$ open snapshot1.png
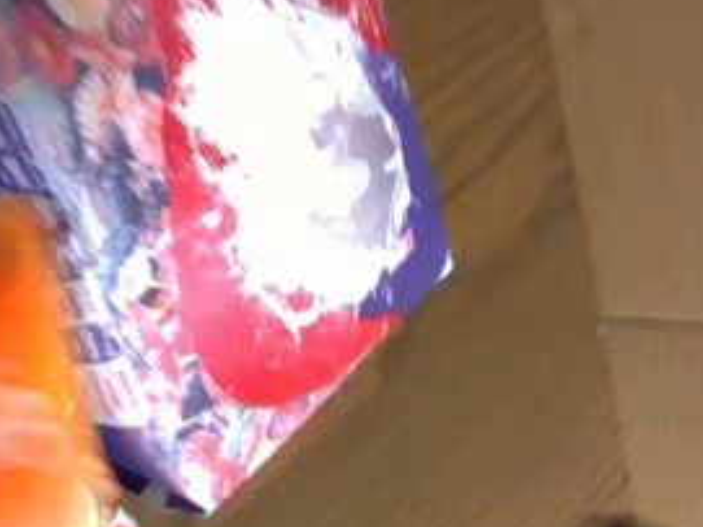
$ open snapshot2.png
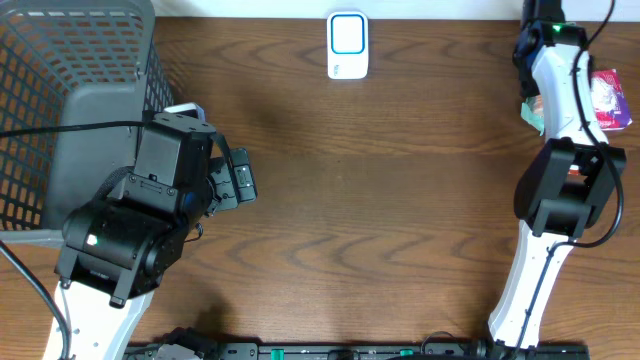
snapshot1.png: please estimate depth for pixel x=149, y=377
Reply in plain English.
The depth is 0.170 m.
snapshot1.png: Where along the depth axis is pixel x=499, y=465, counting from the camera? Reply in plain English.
Close to 0.400 m.
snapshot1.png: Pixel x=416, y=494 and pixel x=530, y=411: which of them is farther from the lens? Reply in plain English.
The more distant is pixel x=530, y=411.
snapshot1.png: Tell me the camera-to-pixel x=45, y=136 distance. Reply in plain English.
Depth: 0.152 m.
